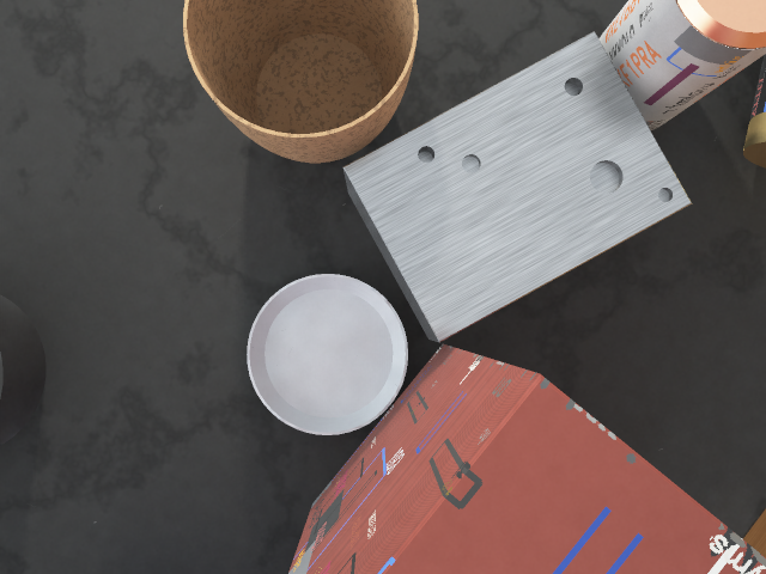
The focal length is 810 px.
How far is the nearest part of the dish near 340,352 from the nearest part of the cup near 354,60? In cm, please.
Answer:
approximately 5 centimetres
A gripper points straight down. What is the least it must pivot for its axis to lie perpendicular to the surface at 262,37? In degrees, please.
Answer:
approximately 77°
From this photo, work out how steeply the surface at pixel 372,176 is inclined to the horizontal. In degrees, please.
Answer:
approximately 0°
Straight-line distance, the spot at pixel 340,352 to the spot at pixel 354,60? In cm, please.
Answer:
approximately 15 centimetres
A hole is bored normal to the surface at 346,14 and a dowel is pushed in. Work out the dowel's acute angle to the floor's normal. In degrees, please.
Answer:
approximately 78°
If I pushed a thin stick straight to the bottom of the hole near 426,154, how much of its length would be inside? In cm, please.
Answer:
approximately 1 centimetre
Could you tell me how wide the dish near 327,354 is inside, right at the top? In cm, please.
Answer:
approximately 8 centimetres
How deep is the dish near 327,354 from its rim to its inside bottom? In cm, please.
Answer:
approximately 1 centimetre
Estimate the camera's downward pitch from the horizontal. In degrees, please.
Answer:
approximately 87°
